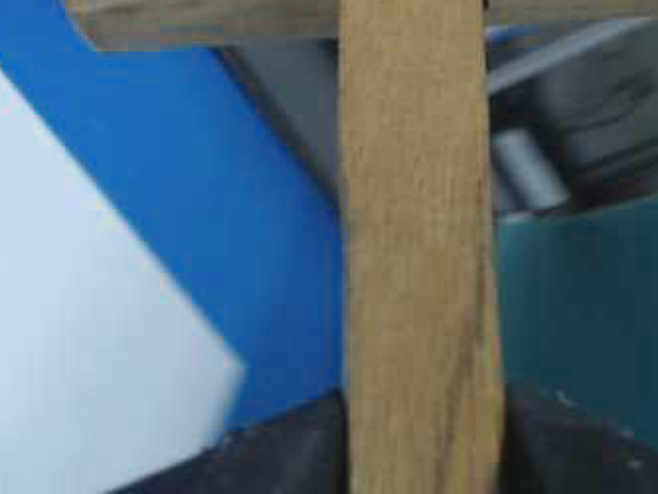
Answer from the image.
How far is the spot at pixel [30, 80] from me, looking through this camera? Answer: Close to 51.0 cm.
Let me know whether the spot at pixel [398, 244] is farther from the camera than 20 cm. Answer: no
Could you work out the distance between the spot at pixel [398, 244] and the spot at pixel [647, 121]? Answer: Straight line: 239.5 cm.
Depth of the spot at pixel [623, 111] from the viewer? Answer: Depth: 242.1 cm.
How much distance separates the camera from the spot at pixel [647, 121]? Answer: 244.7 cm.
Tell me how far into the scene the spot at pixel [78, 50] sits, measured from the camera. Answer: 54.4 cm from the camera.
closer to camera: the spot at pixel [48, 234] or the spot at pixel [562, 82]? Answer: The spot at pixel [48, 234] is the nearer one.
